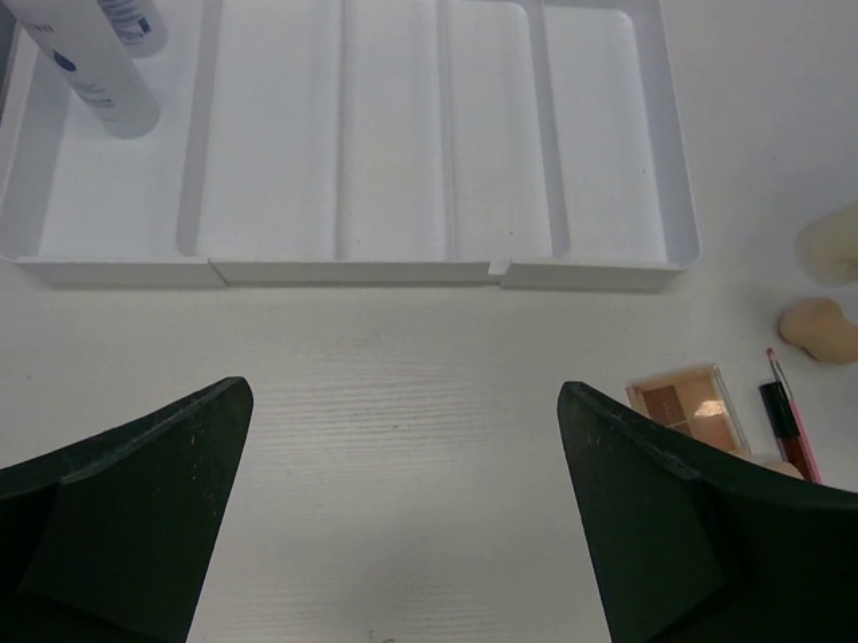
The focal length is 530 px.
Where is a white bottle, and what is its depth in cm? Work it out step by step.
Pixel: (73, 32)
Endpoints: (63, 76), (115, 35)
Span in the image = √((115 - 63)² + (76 - 35)²) = 66 px
Real span ≈ 4.1 cm
Depth = focal length × real span / span in the image = 530 × 4.1 / 66 = 32.9 cm
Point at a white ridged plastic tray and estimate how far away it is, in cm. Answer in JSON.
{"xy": [341, 141], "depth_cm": 39.6}
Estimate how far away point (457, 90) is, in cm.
41.8
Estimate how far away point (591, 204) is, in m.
0.401
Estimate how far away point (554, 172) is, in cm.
40.5
